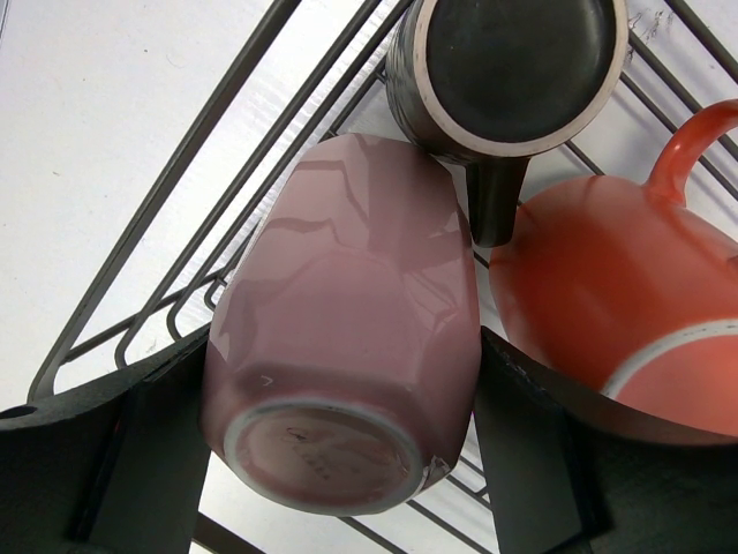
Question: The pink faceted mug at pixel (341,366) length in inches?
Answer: 4.5

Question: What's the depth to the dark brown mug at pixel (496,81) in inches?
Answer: 4.2

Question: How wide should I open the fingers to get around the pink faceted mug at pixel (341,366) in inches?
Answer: 2.6

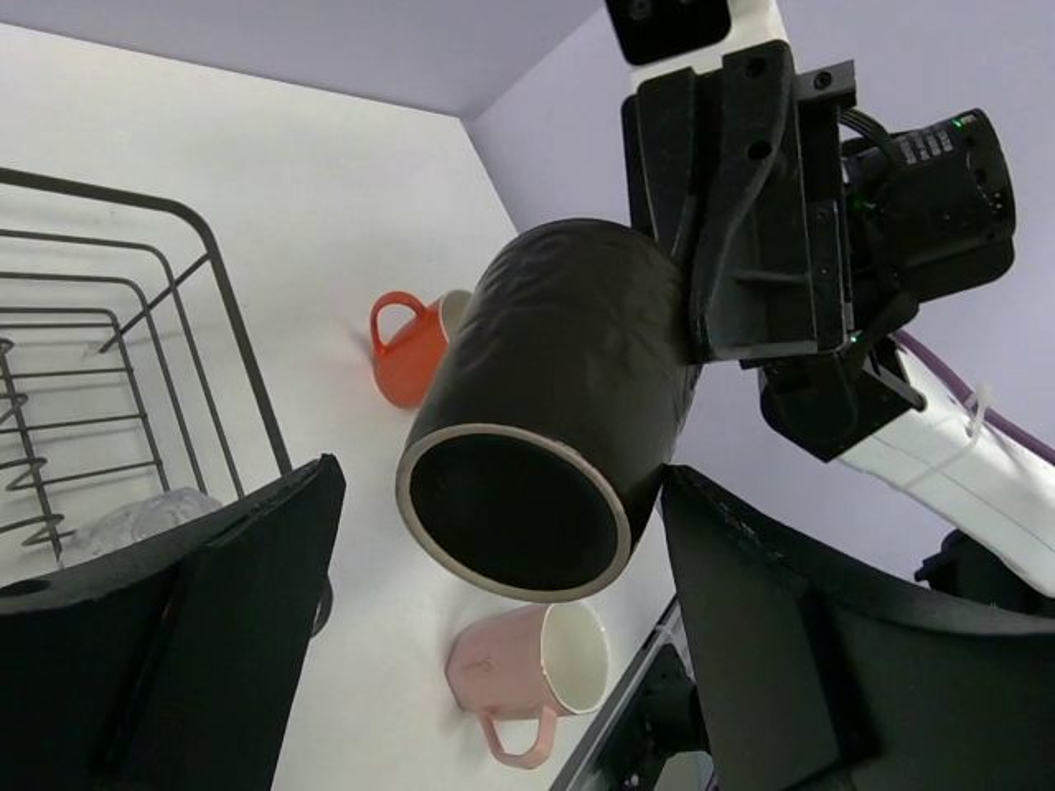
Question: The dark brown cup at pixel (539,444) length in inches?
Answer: 3.7

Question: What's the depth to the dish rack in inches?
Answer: 16.0

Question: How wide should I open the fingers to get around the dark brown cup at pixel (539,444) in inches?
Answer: 2.1

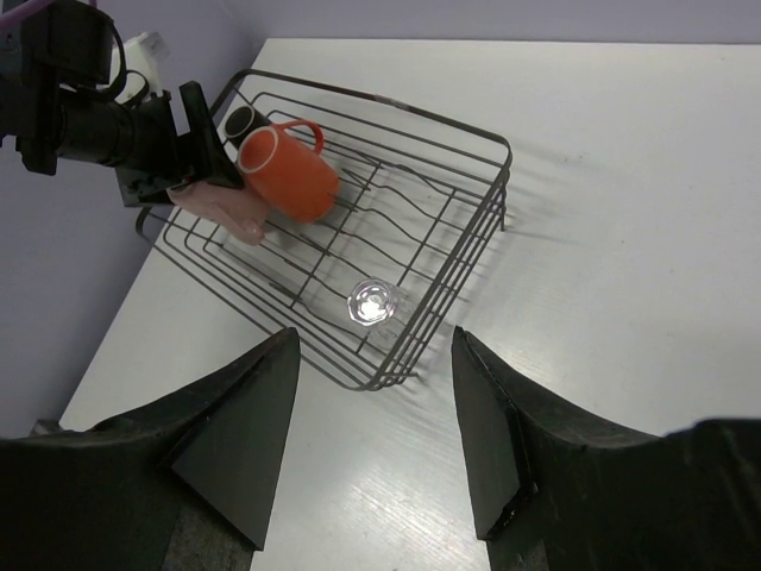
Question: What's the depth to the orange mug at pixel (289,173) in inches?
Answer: 20.0

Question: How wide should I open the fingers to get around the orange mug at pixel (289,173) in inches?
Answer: 3.4

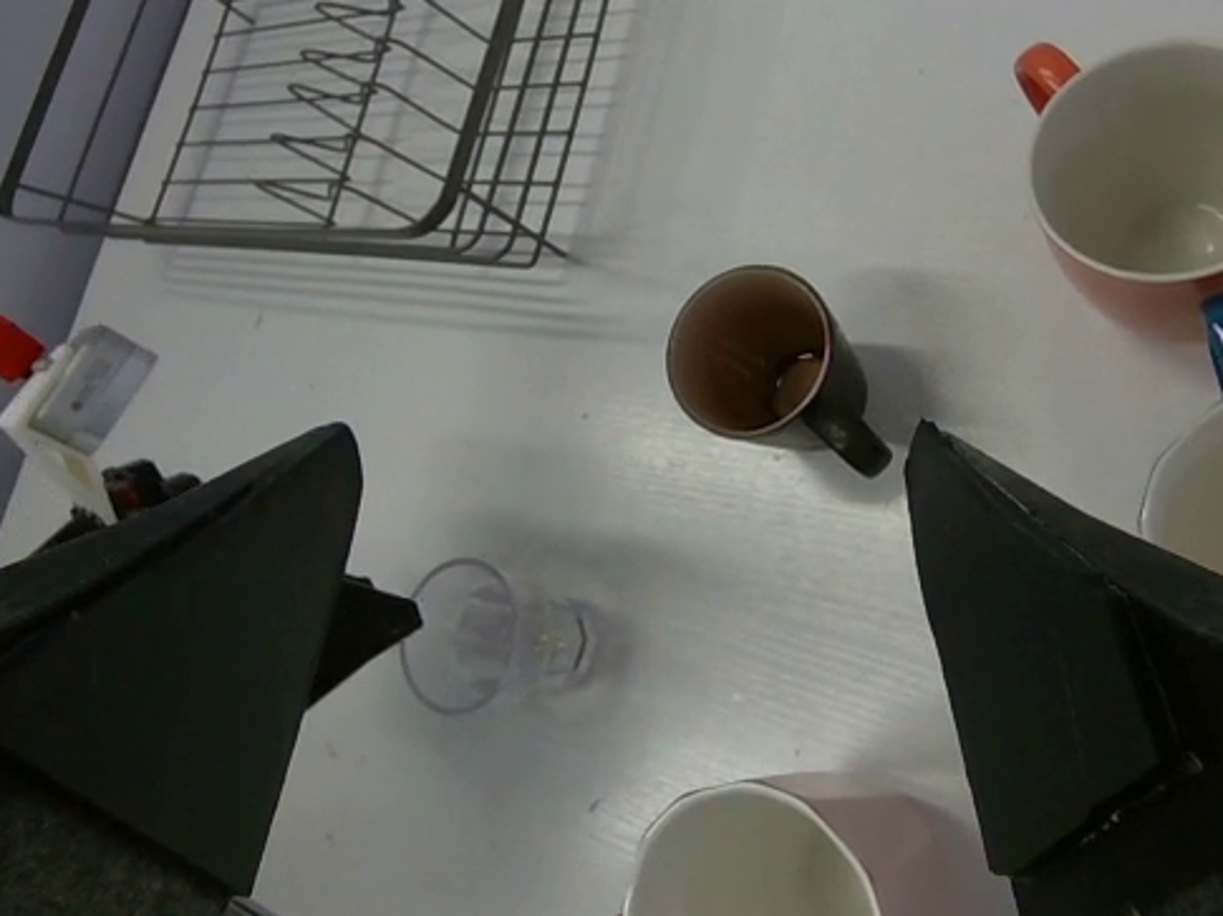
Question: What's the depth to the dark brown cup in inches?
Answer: 17.2

